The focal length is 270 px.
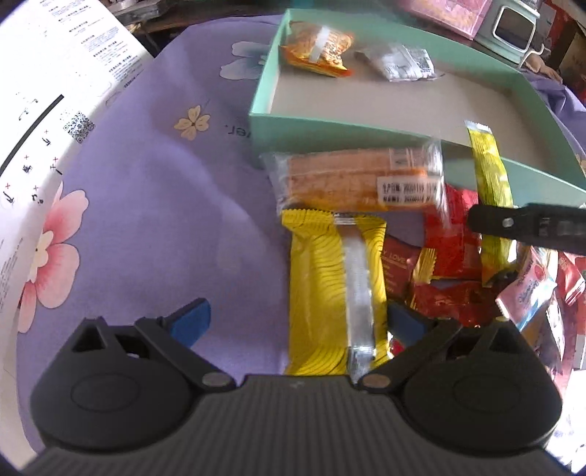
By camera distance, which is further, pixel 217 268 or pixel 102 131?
pixel 102 131

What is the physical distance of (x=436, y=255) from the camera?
17.8cm

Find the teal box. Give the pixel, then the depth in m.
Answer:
[348, 128], 0.168 m

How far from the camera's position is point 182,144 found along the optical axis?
0.22 m

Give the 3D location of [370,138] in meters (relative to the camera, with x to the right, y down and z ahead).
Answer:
(0.051, -0.066, 0.173)

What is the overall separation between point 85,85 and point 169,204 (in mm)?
332

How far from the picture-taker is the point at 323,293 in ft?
0.44

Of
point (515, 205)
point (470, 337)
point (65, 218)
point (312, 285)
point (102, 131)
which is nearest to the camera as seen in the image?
point (470, 337)

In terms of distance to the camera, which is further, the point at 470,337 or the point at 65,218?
the point at 65,218

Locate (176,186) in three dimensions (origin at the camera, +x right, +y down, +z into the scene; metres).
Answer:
(-0.096, -0.039, 0.203)

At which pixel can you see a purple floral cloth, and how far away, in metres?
[147, 205], 0.197 metres

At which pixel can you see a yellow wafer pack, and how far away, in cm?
(319, 293), 13.4 cm

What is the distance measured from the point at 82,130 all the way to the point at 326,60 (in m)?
0.35

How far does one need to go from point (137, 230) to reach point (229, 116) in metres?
0.14

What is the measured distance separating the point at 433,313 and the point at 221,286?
0.460 ft

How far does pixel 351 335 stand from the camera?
12.0 centimetres

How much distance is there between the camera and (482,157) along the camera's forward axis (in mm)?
152

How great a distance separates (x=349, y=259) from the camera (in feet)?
0.47

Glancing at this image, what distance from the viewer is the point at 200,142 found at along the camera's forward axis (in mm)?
224

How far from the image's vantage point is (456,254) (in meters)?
0.17
